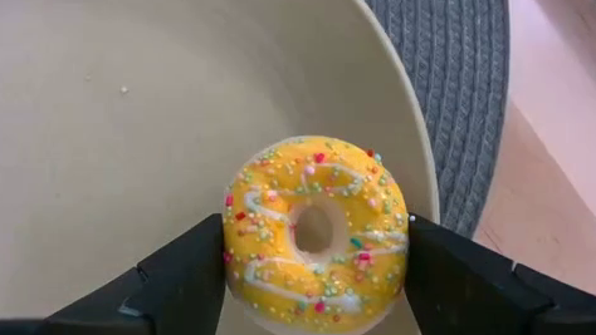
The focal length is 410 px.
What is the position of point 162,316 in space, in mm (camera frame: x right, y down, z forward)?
(-20, 22, 61)

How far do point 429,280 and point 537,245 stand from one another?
0.08 metres

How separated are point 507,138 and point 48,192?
15.6 centimetres

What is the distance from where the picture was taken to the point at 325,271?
0.09 m

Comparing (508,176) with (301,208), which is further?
(508,176)

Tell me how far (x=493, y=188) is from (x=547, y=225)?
24 mm

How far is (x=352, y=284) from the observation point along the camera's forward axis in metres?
0.09

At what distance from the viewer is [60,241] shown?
0.12 metres

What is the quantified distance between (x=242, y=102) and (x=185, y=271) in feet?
0.23

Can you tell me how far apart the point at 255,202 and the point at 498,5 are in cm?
12.5

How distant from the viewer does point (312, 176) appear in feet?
0.32

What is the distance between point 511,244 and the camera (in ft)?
0.48

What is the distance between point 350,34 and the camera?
12.2 centimetres

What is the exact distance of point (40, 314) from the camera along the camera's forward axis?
117 millimetres

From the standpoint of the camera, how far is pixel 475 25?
15.2 centimetres

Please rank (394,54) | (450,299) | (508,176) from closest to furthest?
(450,299), (394,54), (508,176)

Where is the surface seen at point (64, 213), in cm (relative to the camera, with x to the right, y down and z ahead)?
(-7.1, 1.4, 12.1)

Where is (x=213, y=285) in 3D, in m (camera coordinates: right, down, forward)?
(-0.018, 0.025, 0.087)

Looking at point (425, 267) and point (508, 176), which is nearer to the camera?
point (425, 267)

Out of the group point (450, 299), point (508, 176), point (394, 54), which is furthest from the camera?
point (508, 176)

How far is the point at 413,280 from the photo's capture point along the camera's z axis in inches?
3.80

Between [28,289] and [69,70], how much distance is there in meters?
0.07
